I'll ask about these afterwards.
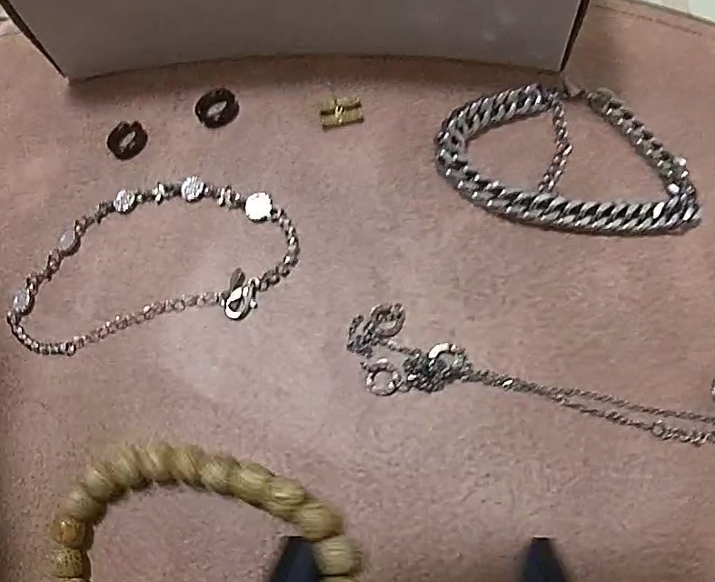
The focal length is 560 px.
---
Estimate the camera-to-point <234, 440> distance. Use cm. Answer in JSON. {"result_cm": 13.0}
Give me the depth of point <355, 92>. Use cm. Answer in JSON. {"result_cm": 16.6}
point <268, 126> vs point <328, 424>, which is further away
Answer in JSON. {"result": "point <268, 126>"}
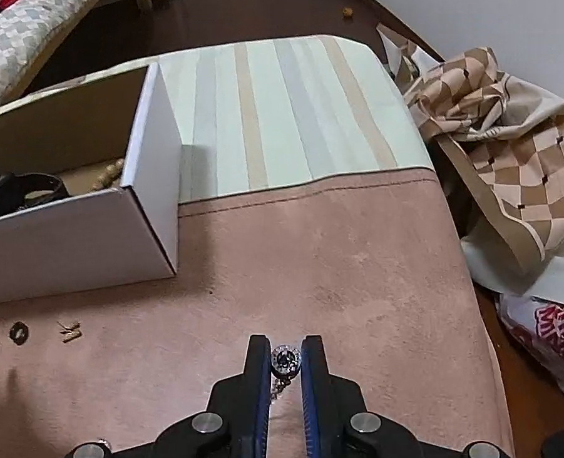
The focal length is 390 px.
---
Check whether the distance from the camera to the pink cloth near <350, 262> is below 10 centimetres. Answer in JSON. {"result": false}
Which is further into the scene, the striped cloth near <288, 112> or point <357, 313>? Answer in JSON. {"result": "striped cloth near <288, 112>"}
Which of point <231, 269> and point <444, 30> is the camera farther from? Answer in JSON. {"result": "point <444, 30>"}
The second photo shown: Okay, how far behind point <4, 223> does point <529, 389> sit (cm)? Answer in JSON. {"result_cm": 37.6}
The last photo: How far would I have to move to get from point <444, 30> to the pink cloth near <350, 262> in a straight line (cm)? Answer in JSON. {"result_cm": 112.6}
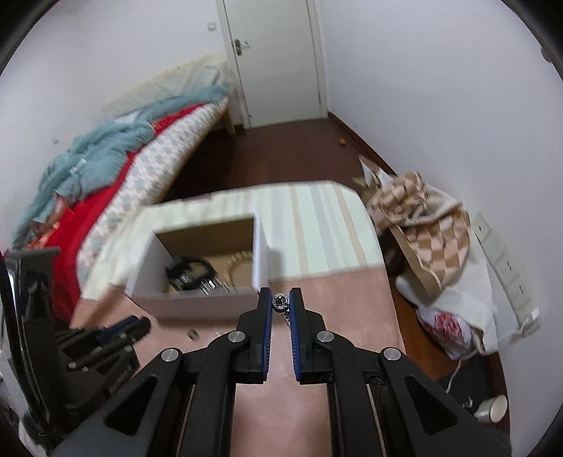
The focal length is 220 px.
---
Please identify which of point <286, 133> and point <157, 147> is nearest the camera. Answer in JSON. {"result": "point <157, 147>"}
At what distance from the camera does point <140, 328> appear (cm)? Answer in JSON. {"result_cm": 16.5}
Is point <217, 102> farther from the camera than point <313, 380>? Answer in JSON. {"result": true}
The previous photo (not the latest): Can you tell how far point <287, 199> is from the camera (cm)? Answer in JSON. {"result_cm": 23.3}
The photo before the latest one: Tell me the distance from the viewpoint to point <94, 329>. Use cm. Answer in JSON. {"result_cm": 18.6}
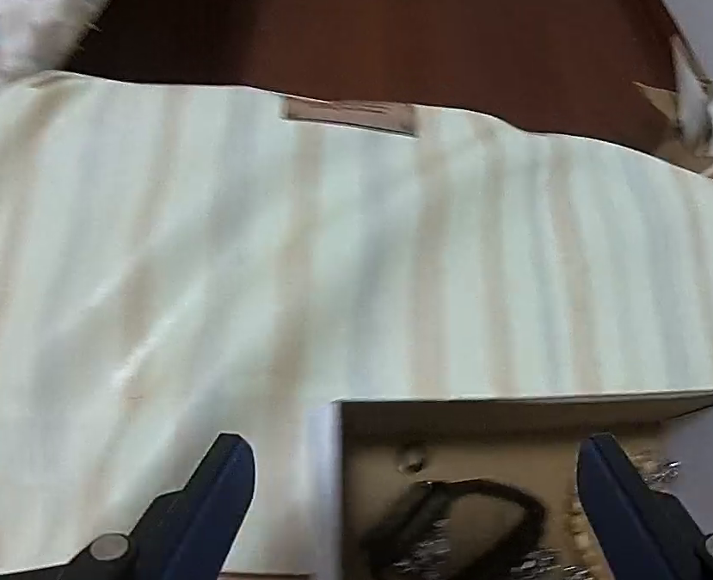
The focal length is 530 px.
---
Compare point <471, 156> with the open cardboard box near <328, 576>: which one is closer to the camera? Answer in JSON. {"result": "open cardboard box near <328, 576>"}
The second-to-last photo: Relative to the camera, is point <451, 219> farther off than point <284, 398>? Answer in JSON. {"result": true}
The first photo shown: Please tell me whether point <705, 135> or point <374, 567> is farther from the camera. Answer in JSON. {"result": "point <705, 135>"}
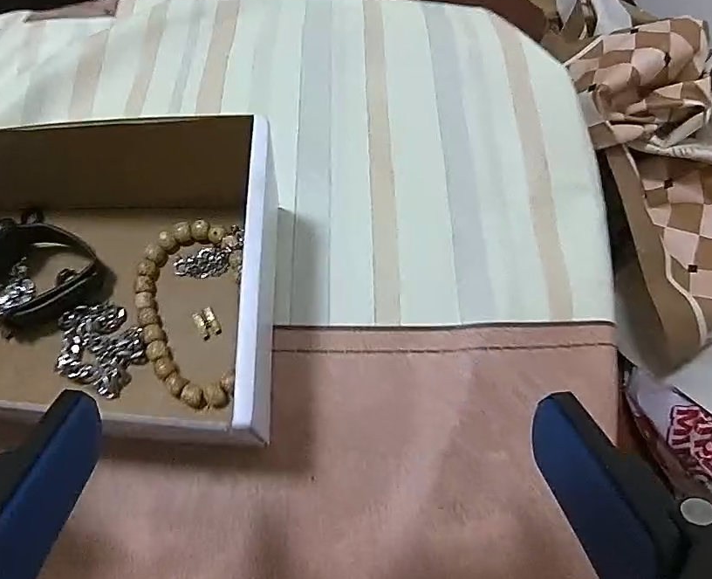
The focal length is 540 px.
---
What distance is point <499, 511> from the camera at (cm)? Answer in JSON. {"result_cm": 21.4}
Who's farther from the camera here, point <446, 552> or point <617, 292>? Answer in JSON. {"result": "point <617, 292>"}
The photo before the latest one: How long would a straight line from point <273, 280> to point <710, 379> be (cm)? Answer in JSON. {"result_cm": 24.2}
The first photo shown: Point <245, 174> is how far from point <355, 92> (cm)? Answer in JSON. {"result_cm": 4.2}
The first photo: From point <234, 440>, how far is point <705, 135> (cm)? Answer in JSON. {"result_cm": 16.8}
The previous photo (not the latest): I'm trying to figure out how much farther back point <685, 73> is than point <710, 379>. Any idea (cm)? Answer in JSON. {"result_cm": 43.0}
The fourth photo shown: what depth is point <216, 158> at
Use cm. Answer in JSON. {"result_cm": 25.5}
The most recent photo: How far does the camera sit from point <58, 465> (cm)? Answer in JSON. {"result_cm": 8.6}
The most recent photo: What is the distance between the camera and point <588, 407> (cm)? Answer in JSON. {"result_cm": 23.3}
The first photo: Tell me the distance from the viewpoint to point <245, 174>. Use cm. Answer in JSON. {"result_cm": 15.8}
